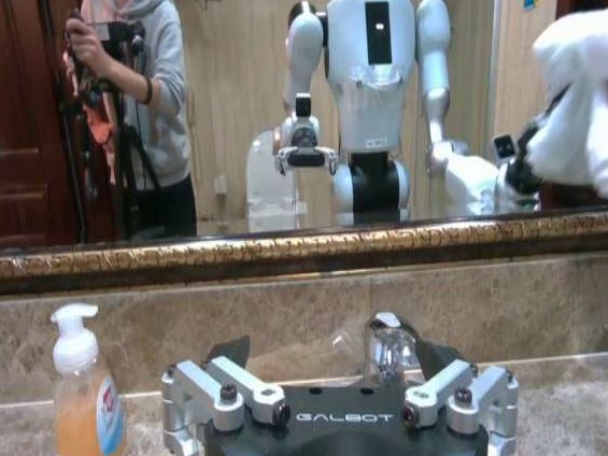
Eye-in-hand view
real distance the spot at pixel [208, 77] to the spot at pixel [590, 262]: 183.6 cm
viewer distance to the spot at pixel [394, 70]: 68.1 cm
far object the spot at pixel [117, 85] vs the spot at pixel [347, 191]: the spot at pixel [117, 85]
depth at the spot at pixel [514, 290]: 33.6 cm
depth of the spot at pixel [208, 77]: 187.2 cm
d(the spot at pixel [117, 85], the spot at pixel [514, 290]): 92.4 cm
